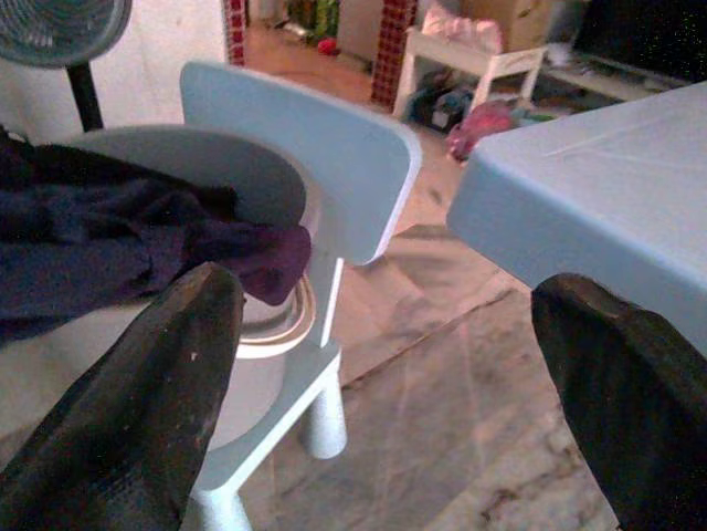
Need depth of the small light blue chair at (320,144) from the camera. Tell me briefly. Depth: 0.56 m.
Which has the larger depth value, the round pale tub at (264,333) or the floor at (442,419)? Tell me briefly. The floor, by depth.
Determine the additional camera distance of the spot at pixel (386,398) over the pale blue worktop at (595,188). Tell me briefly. By about 0.81 m.
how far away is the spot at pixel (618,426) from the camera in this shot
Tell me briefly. Close to 0.07 m.
